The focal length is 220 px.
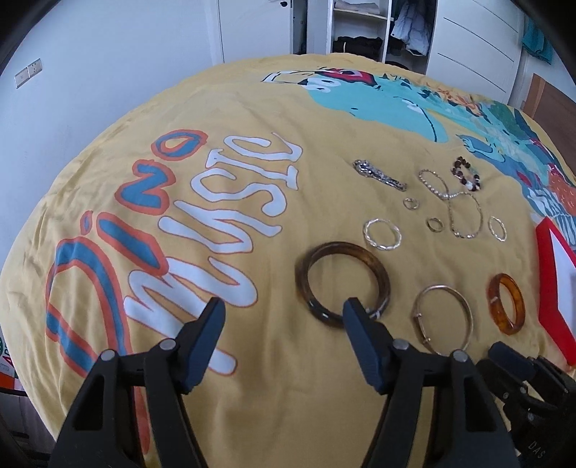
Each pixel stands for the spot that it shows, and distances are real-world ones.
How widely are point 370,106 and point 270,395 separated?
1.654 ft

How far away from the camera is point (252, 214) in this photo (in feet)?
0.669

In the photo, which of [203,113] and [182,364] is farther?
[203,113]

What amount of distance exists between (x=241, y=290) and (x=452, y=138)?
0.493 metres

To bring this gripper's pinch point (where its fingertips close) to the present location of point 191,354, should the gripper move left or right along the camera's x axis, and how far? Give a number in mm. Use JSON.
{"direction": "left", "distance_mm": 35}

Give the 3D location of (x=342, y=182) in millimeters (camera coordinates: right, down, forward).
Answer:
(65, -68, 239)

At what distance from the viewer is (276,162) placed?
0.827 ft

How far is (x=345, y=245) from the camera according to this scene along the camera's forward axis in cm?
18.7

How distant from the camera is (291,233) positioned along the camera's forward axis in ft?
0.634

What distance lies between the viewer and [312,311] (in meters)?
0.151

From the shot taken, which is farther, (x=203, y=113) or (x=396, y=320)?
(x=203, y=113)

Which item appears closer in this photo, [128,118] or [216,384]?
[216,384]

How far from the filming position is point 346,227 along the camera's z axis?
0.202 meters

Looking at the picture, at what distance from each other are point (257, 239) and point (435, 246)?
17.9cm

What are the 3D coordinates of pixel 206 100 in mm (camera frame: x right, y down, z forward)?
(-176, -316, 395)

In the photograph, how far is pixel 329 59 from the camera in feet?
2.328

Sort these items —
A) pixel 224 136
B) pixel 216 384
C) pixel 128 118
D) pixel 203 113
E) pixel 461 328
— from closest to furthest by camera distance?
1. pixel 216 384
2. pixel 461 328
3. pixel 224 136
4. pixel 203 113
5. pixel 128 118

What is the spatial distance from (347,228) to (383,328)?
12.9 centimetres

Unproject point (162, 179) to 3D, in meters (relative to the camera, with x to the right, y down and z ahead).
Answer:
(-0.152, -0.079, 0.237)

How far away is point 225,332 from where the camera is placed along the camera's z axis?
0.140 m

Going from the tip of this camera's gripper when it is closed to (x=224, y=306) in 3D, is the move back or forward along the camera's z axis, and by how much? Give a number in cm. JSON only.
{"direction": "back", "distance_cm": 1.8}

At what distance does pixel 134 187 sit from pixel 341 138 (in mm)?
297

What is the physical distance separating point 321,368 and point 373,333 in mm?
69

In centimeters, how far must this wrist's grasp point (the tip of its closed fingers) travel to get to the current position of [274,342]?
3.5

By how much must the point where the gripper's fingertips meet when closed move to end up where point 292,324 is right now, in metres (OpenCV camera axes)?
(0.005, 0.022, 0.017)

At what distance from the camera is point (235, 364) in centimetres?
12.8

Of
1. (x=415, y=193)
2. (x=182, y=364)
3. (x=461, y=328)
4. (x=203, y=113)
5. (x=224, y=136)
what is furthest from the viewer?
(x=203, y=113)
